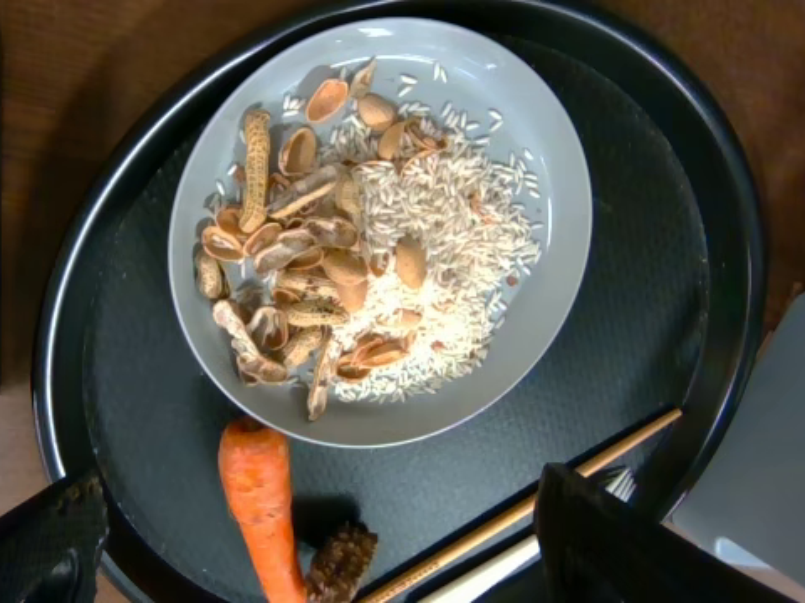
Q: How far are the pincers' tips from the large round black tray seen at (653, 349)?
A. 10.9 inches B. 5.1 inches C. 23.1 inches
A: A
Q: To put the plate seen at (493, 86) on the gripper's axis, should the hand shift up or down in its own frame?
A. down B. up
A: B
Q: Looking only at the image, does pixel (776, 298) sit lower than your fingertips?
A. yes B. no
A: B
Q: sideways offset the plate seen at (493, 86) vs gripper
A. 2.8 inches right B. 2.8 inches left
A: A
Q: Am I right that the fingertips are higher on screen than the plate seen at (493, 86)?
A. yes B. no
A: B
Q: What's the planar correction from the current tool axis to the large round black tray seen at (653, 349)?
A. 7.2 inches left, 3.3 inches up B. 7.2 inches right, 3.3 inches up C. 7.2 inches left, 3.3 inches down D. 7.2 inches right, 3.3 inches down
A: D
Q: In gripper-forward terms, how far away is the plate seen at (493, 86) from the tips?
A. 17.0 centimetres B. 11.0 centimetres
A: A
